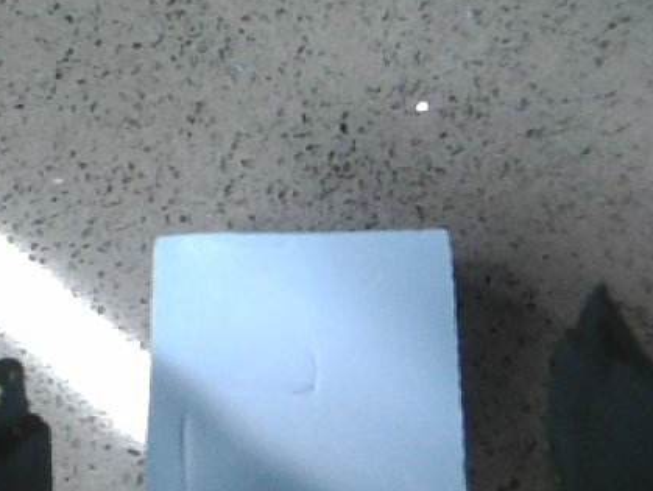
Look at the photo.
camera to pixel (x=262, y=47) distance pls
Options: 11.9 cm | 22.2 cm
22.2 cm
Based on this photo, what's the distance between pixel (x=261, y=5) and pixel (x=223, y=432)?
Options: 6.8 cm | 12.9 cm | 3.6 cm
12.9 cm
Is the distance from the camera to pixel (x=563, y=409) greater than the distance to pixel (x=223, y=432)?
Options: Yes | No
No
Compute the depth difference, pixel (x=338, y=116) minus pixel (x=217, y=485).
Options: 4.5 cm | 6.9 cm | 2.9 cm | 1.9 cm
6.9 cm
